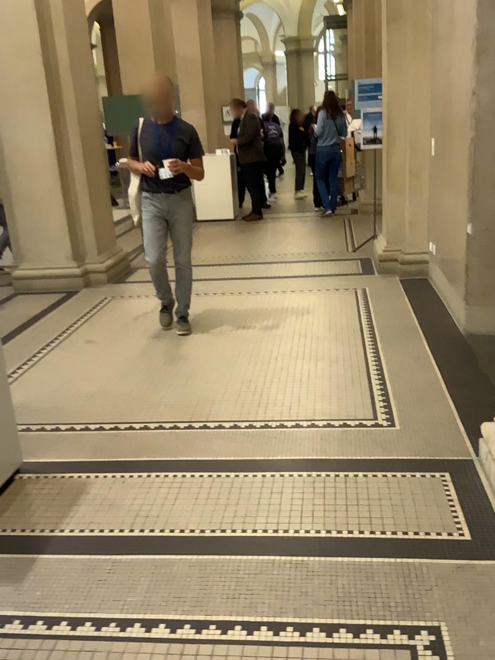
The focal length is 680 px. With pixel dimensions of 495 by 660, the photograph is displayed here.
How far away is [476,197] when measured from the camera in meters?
4.39

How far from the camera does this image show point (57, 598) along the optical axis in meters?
2.27

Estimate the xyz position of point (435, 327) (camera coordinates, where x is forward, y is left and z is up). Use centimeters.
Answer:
(477, -132, 1)

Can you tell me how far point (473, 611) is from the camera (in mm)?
2087

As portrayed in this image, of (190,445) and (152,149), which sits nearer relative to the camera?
(190,445)

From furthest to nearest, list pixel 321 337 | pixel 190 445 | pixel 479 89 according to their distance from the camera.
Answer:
pixel 321 337
pixel 479 89
pixel 190 445

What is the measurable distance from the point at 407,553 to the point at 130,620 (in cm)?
97

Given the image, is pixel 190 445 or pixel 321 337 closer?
pixel 190 445

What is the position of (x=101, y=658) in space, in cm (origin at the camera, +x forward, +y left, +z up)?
(200, 43, -97)

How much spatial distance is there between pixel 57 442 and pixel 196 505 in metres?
0.99

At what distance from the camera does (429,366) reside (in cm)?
408

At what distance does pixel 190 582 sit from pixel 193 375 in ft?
6.43

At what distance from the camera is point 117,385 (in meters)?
4.11

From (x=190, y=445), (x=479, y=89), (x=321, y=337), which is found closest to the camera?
(x=190, y=445)

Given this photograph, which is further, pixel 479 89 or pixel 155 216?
pixel 155 216

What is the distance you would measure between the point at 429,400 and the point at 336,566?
4.94ft

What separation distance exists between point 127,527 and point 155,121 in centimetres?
308

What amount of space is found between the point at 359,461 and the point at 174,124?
9.40 feet

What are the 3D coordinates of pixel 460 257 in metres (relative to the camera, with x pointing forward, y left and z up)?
(4.69, -1.48, 0.50)

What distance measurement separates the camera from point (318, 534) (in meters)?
2.53

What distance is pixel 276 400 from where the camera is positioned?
147 inches

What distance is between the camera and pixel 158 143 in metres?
4.74

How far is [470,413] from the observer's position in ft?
11.4
